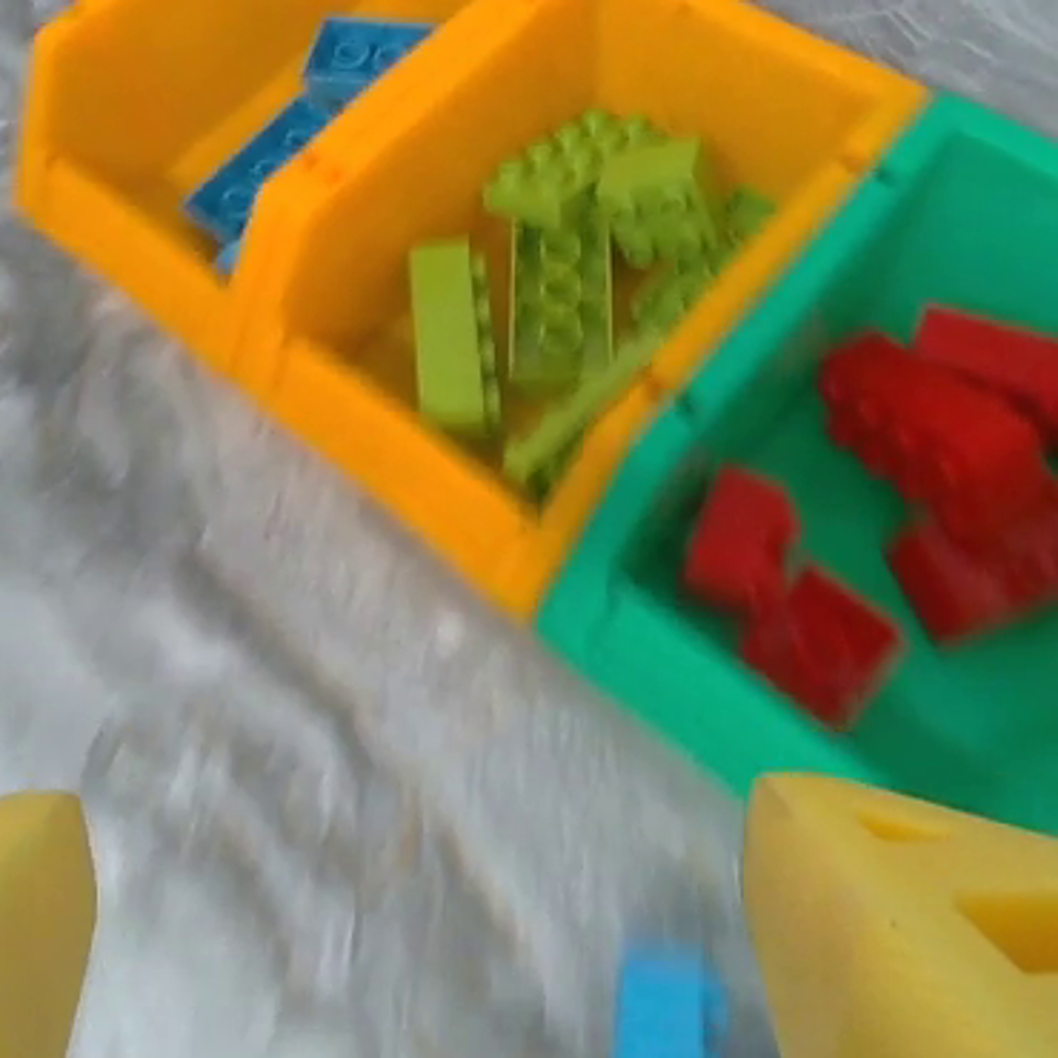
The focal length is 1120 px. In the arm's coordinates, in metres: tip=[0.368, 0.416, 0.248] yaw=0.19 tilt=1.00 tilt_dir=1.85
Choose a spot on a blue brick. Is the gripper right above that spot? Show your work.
Blue brick: at (218, 204)
Where the gripper would land: (543, 1009)
Gap right in the image ≈ -0.092 m
Gap up in the image ≈ 0.250 m
Image right, in the arm's axes = (cos(yaw), sin(yaw)) = (cos(0.19), sin(0.19)) = (0.982, 0.189)
Image up, in the arm's axes = (-sin(yaw), cos(yaw)) = (-0.189, 0.982)
Move = gap right × image right + gap up × image up = -0.092 × (0.982, 0.189) + 0.250 × (-0.189, 0.982) = (-0.138, 0.228) m
Target = tip + move = (0.368, 0.416) + (-0.138, 0.228) = (0.230, 0.644) m
Length of the move = √((-0.138)² + 0.228²) = 0.267 m
Lined up (within 0.02 m)? 0.267 ≥ 0.02, so no
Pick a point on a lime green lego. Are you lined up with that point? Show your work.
Lime green lego: at (453, 327)
Where the gripper would land: (543, 1009)
Gap right in the image ≈ -0.012 m
Gap up in the image ≈ 0.183 m
Image right, in the arm's axes = (cos(yaw), sin(yaw)) = (cos(0.19), sin(0.19)) = (0.982, 0.189)
Image up, in the arm's axes = (-sin(yaw), cos(yaw)) = (-0.189, 0.982)
Move = gap right × image right + gap up × image up = -0.012 × (0.982, 0.189) + 0.183 × (-0.189, 0.982) = (-0.046, 0.177) m
Target = tip + move = (0.368, 0.416) + (-0.046, 0.177) = (0.322, 0.593) m
Length of the move = √((-0.046)² + 0.177²) = 0.183 m
Lined up (within 0.02 m)? 0.183 ≥ 0.02, so no
